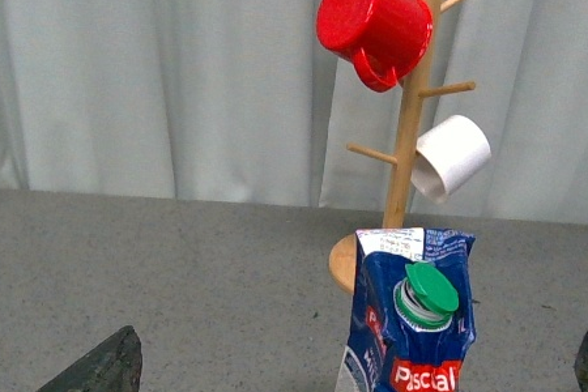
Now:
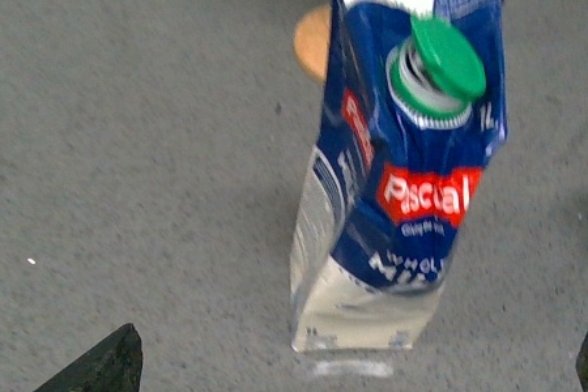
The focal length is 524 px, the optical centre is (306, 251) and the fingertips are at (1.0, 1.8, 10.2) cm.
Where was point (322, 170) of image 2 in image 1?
[352, 363]
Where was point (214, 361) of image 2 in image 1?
out of view
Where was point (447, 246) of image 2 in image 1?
out of view
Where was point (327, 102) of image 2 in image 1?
[355, 313]
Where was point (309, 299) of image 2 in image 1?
out of view
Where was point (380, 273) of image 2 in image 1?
out of view
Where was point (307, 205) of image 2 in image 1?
out of view
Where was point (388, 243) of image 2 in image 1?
out of view
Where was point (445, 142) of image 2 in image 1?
[435, 343]
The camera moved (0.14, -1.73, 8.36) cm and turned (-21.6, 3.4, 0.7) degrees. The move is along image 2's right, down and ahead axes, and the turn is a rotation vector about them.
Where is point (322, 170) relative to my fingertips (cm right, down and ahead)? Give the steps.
Same point in image 1: (352, 363)
Lens distortion: small
Corrected for the turn = (352, 363) rotated by (21.6, -3.4, -0.7) degrees = (320, 163)
Parallax in y = 163 - 170 = -7 px, too small to triangulate
Depth by eye ~ 25.8 cm
Right of the camera = (x - centre x) * depth / focal length = (322 - 306) * 25.8 / 524 = 0.8 cm
Down from the camera = (y - centre y) * depth / focal length = (170 - 251) * 25.8 / 524 = -4.0 cm
Offset = (right, down, depth) - fingertips = (0.8, -4.0, 25.8) - (1.0, 1.8, 10.2) = (-0.2, -5.8, 15.6) cm
Would the fingertips close on that exact spot? no
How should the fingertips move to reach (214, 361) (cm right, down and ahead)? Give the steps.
Same point in image 1: out of view, so can't triangulate
Depth by eye ~ 30.6 cm
Right of the camera = (x - centre x) * depth / focal length = (214 - 306) * 30.6 / 524 = -5.4 cm
Down from the camera = (y - centre y) * depth / focal length = (361 - 251) * 30.6 / 524 = 6.4 cm
Offset = (right, down, depth) - fingertips = (-5.4, 6.4, 30.6) - (1.0, 1.8, 10.2) = (-6.4, 4.6, 20.4) cm
Would the fingertips close on that exact spot? no
